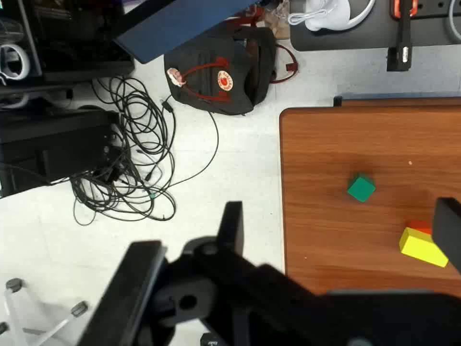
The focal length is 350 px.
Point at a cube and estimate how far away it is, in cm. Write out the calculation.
Location: (362, 188)
Edges: (354, 197), (369, 178)
Apparent size = √((369 − 354)² + (197 − 178)²) = 24 px
True size ≈ 3.5 cm
Depth = focal length × true size ÷ apparent size = 350 × 3.5 ÷ 24 = 51.0 cm
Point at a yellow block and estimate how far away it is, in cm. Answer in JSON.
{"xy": [418, 246], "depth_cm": 49.2}
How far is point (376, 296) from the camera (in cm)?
9.2
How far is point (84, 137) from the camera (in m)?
1.37
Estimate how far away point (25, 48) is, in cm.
104.6
